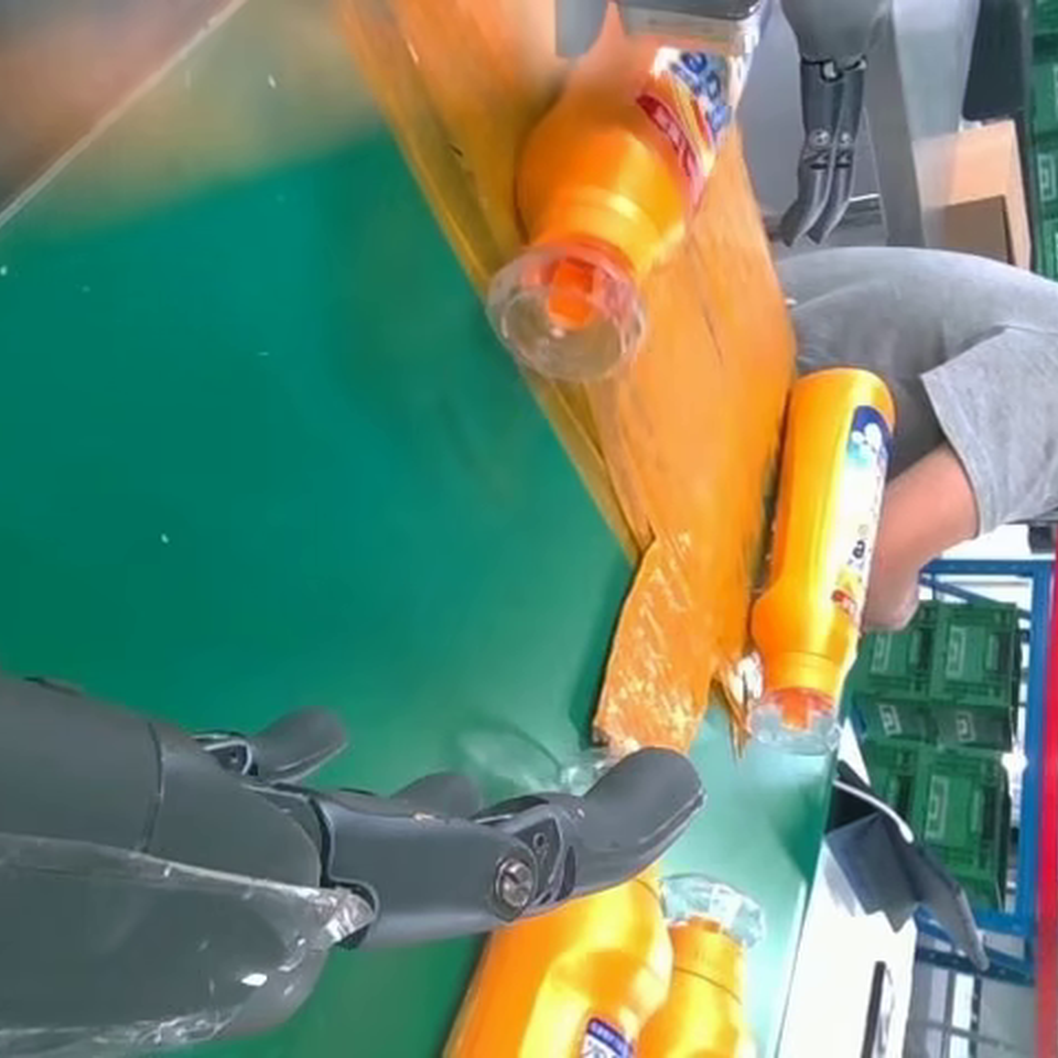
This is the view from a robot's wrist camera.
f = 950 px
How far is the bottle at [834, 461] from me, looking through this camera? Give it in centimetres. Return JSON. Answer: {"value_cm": 67.5}
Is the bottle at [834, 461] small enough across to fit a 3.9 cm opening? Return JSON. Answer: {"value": false}
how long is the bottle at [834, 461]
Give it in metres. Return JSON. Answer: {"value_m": 0.283}
